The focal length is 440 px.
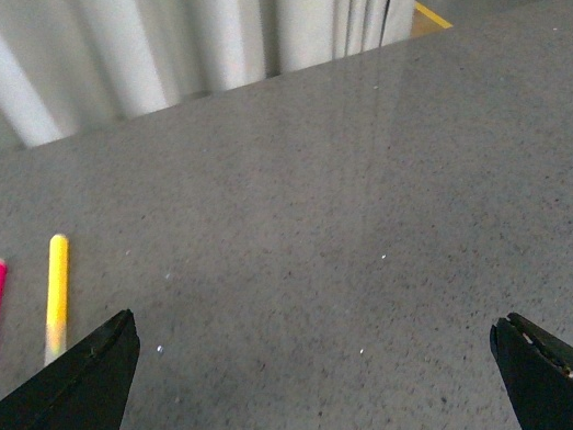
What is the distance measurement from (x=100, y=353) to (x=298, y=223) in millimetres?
341

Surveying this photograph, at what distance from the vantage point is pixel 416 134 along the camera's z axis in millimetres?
496

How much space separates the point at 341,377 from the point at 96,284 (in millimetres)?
228

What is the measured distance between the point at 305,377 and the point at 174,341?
10.8cm

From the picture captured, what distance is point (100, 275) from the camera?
0.391 metres

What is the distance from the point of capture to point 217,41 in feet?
1.825

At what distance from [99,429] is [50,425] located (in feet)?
0.055

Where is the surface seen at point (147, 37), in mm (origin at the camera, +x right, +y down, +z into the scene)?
(-158, -201, 494)

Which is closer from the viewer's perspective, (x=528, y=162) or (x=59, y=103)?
(x=528, y=162)

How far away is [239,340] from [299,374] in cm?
5.5

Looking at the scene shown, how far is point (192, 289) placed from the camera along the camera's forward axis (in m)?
0.376

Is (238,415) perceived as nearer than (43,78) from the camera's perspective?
Yes

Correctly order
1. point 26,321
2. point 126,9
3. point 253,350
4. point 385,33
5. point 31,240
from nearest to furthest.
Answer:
point 253,350 < point 26,321 < point 31,240 < point 126,9 < point 385,33

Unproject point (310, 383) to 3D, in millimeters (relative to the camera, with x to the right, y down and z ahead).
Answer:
(18, 123, 316)

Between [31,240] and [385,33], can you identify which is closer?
[31,240]

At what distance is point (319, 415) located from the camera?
301mm

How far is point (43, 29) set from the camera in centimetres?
48.4

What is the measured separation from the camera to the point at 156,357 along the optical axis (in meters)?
0.336

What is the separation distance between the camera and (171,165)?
0.489 metres

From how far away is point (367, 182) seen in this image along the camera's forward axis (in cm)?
44.9

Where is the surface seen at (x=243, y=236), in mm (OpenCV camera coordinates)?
(-41, 20, 412)

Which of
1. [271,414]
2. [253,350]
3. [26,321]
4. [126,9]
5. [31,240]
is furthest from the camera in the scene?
[126,9]

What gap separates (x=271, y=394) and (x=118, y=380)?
244 mm
